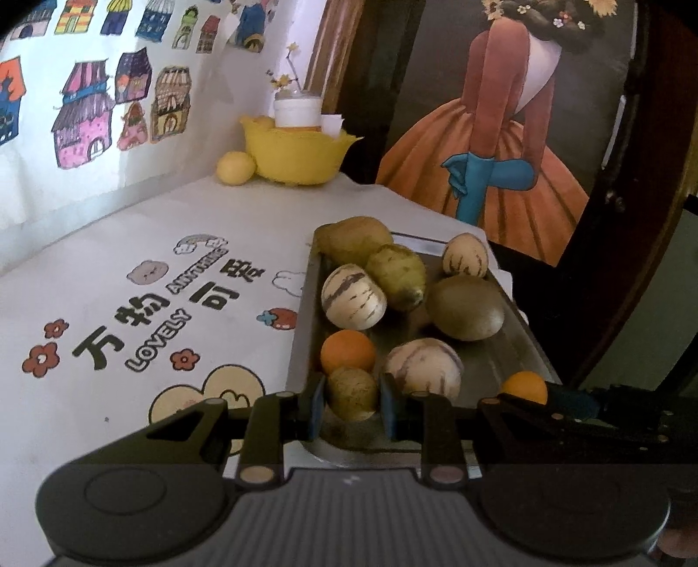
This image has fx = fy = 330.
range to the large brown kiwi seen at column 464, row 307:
24.2 cm
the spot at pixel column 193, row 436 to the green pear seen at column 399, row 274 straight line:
20.3 cm
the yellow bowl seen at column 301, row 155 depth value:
46.7 cm
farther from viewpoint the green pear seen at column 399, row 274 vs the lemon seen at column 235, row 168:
The lemon
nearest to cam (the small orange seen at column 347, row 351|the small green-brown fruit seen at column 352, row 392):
The small green-brown fruit
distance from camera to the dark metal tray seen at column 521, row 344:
26.3 cm
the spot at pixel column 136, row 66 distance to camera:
22.7 cm
